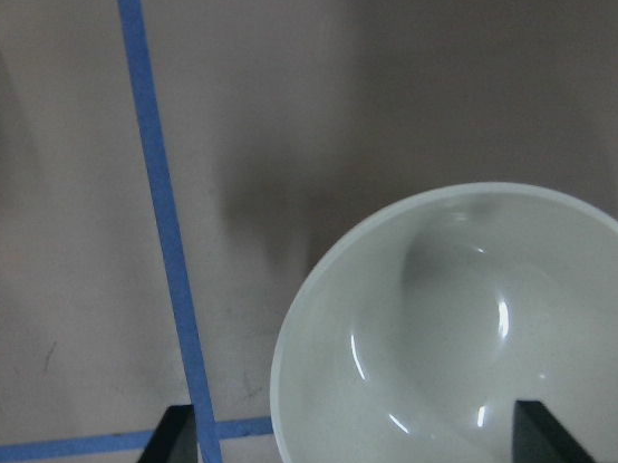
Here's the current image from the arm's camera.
[INFO] estimated depth of pixel (582, 358) (cm): 21.8
[INFO] pixel (546, 133) distance from viewpoint (cm): 23.3
[INFO] depth to pixel (65, 252) (cm): 24.2
[INFO] pixel (123, 41) z distance from camera (cm): 22.2
[INFO] viewer distance to pixel (112, 186) (cm): 23.5
